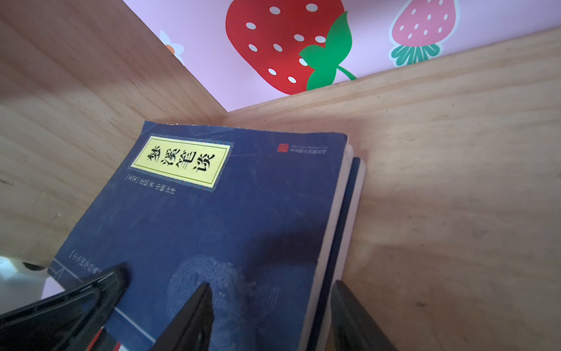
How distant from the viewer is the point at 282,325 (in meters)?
0.09

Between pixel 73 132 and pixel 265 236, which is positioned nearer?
pixel 265 236

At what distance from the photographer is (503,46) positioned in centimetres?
12.4

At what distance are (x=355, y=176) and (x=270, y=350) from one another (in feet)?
0.28

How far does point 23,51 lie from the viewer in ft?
0.49

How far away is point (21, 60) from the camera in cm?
14.8

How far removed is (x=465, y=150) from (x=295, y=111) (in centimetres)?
12.5

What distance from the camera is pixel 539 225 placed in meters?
0.08

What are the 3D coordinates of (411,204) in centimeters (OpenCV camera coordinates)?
(6.2, 1.3, 11.0)

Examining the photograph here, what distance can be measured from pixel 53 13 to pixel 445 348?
29.5 cm

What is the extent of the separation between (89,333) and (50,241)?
0.09 metres

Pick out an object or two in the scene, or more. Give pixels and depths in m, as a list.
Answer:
- navy books (232, 215): 0.127 m

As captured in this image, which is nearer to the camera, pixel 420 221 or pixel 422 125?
pixel 420 221

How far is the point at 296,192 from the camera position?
0.12 m

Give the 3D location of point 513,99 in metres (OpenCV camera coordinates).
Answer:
(0.108, -0.033, 0.108)

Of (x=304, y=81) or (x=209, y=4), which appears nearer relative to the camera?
(x=209, y=4)

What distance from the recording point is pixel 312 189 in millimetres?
116

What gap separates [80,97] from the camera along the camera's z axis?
173 mm
